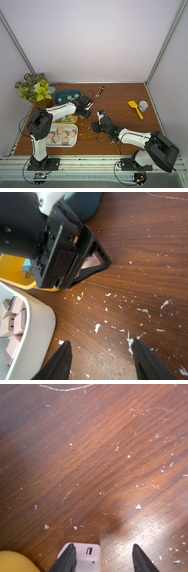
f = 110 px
- Up or down in my own frame, to aim at the yellow tray @ 0,561?
- Down.
- The yellow tray @ 0,561, left or right of the fingertips, and how much? Round it.
- Left by 9 cm.
